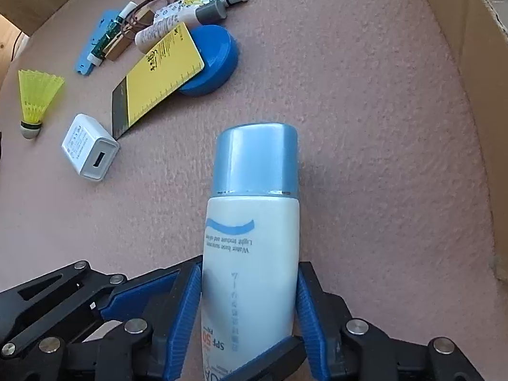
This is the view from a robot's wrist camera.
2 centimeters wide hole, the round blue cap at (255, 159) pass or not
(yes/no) no
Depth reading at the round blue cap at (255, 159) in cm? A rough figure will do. 11 centimeters
